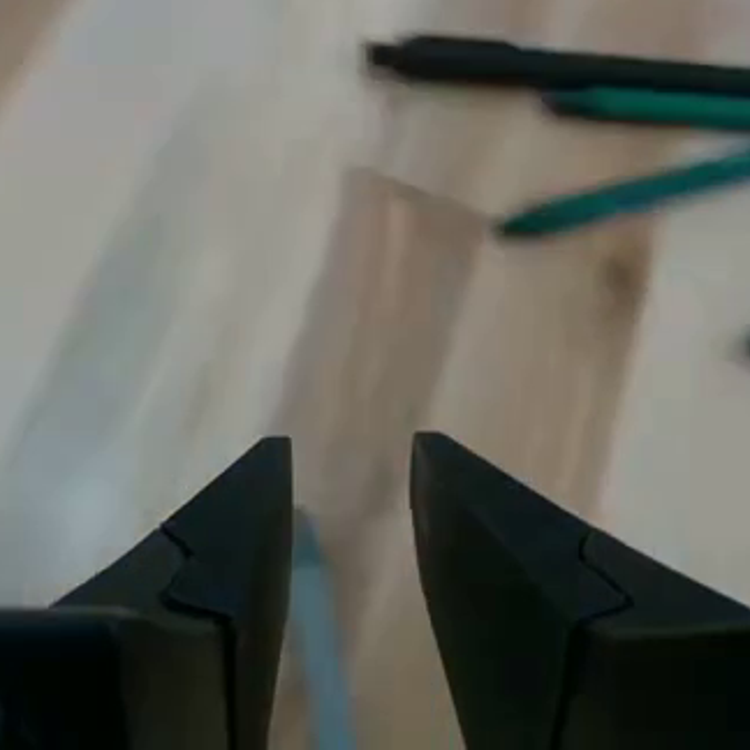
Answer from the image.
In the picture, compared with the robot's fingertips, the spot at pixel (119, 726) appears lower.
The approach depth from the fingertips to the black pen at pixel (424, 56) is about 120 mm.
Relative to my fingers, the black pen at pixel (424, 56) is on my right.
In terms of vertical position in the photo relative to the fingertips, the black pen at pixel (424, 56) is further up.
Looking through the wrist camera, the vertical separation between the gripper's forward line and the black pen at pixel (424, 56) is 59 mm up.
